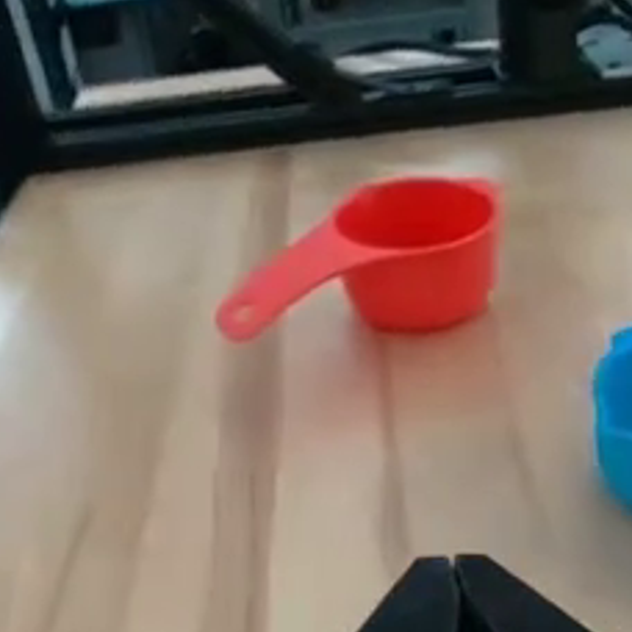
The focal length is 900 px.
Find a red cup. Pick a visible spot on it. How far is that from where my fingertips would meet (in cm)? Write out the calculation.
Where the fingertips would meet: pixel (445, 591), depth: about 10.9 cm
Red cup: pixel (411, 253), depth: about 36.7 cm
Ahead = object depth - fingertip depth = 36.7 - 10.9 = 25.8 cm
Right of the fingertips: about 1.1 cm
Down from the fingertips: about -9.4 cm
Total distance = sqrt(ahead^2 + right^2 + down^2) = sqrt(25.8^2 + 1.1^2 + (-9.4)^2) = 27.5 cm
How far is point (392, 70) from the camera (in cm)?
62.1
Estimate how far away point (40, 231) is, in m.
0.528
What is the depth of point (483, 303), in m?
0.405
